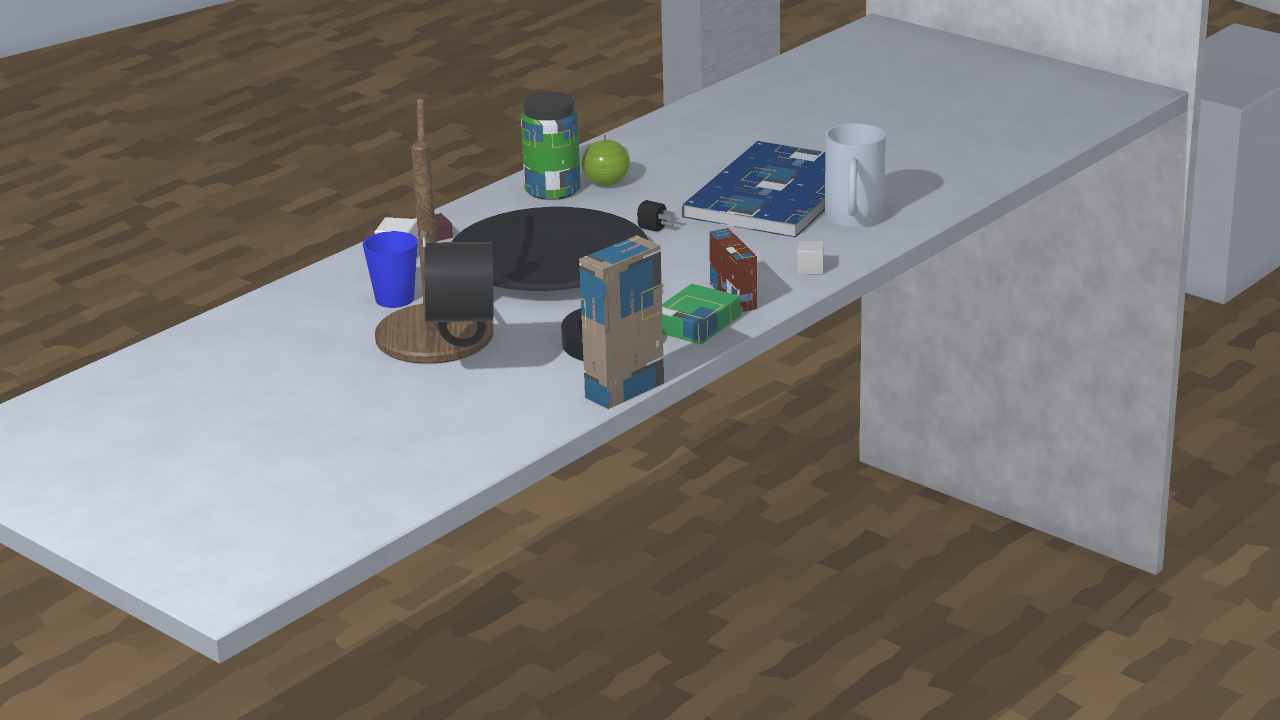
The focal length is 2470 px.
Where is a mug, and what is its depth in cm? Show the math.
Pixel: (854, 174)
Endpoints: (855, 123), (855, 226)
Size in the image = 226 − 123 = 103 px
Physical size ≈ 13.6 cm
Distance = focal length × physical size / size in the image = 2470 × 13.6 / 103 = 326.1 cm
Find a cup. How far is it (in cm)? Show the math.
Pixel: (392, 267)
Endpoints: (390, 231), (390, 307)
Size in the image = 307 − 231 = 76 px
Physical size ≈ 9.5 cm
Distance = focal length × physical size / size in the image = 2470 × 9.5 / 76 = 308.8 cm
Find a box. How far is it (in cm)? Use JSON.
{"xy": [733, 267], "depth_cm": 293.1}
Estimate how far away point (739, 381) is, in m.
4.533
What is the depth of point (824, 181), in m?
3.245
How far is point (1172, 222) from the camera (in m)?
3.645
